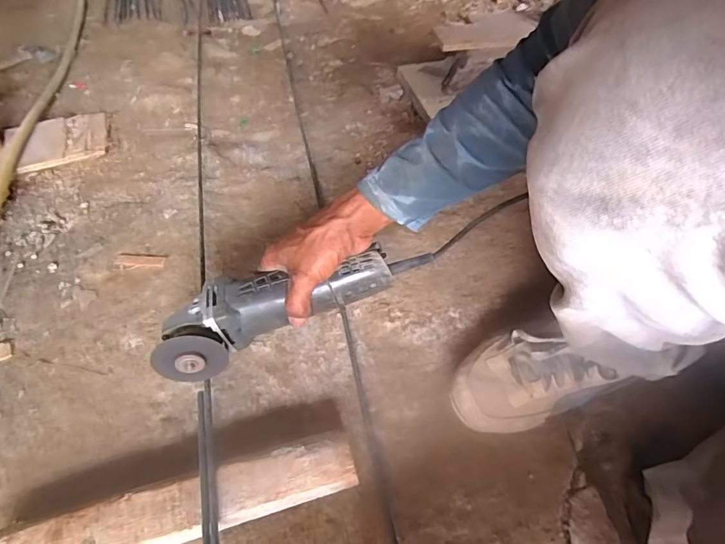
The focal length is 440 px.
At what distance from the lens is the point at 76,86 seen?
1121mm

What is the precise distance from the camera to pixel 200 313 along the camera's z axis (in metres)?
0.462

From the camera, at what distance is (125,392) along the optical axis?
534 millimetres

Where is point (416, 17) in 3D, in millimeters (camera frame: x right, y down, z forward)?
(194, -914, 1593)

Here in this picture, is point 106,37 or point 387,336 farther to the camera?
point 106,37

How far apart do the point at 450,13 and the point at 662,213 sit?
1715 mm

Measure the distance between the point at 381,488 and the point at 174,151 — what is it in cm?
78.9

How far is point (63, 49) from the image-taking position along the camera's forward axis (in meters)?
1.214

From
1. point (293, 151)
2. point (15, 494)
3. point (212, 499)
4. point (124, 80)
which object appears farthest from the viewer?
point (124, 80)

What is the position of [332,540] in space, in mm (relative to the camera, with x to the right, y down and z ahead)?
(-28, 252, 417)

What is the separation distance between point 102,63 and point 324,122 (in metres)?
0.671

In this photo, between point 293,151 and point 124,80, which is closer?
point 293,151

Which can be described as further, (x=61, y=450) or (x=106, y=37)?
(x=106, y=37)

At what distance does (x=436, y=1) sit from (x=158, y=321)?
166.5 cm

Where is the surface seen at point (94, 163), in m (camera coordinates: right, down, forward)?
(-0.542, -0.220, 0.898)

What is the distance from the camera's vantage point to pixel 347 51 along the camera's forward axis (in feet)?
4.432

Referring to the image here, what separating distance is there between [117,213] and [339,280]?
0.516 m

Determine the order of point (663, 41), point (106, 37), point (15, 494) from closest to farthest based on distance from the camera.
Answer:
point (663, 41) → point (15, 494) → point (106, 37)

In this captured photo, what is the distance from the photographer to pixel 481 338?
0.543 m

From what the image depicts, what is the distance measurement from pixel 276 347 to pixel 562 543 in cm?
36.5

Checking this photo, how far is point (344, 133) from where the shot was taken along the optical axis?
957 mm

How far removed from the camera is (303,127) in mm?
1017

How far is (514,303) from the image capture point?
1.878 ft
